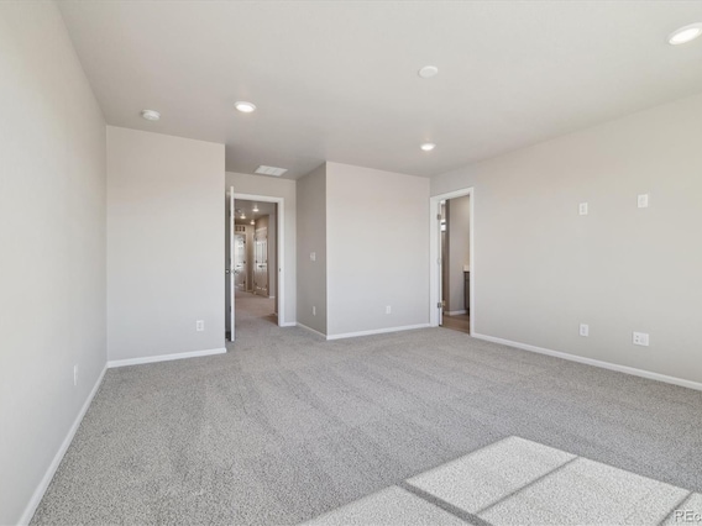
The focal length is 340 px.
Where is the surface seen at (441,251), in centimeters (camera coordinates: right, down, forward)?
(163, -21, 606)

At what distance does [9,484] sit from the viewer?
4.27ft

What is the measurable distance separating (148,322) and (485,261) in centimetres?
417

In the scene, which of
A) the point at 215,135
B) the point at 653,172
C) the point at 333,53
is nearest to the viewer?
the point at 333,53

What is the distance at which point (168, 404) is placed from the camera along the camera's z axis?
2626 mm

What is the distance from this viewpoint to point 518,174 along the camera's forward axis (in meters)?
4.17

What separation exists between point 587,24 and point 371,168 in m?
3.29

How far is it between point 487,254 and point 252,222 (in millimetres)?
8507

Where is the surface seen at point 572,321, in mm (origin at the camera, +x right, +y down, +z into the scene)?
(2402, 635, 3624)

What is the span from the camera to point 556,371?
3301 millimetres

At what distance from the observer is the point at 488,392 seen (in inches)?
111

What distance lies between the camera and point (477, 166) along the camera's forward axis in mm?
4726

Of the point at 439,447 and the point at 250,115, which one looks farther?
the point at 250,115

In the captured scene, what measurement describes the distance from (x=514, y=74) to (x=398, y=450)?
272 centimetres

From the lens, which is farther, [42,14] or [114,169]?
[114,169]

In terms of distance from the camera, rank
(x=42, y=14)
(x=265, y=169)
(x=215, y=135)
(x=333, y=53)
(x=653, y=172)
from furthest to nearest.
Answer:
(x=265, y=169), (x=215, y=135), (x=653, y=172), (x=333, y=53), (x=42, y=14)

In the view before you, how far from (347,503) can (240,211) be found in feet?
27.6

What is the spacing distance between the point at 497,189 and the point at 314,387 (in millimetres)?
3385

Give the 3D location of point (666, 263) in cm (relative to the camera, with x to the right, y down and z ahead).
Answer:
(278, 1, 292)

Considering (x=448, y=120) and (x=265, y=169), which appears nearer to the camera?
(x=448, y=120)

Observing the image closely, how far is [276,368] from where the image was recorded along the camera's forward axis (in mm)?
3491

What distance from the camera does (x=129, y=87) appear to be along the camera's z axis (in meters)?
2.71

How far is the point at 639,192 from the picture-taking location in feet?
10.1
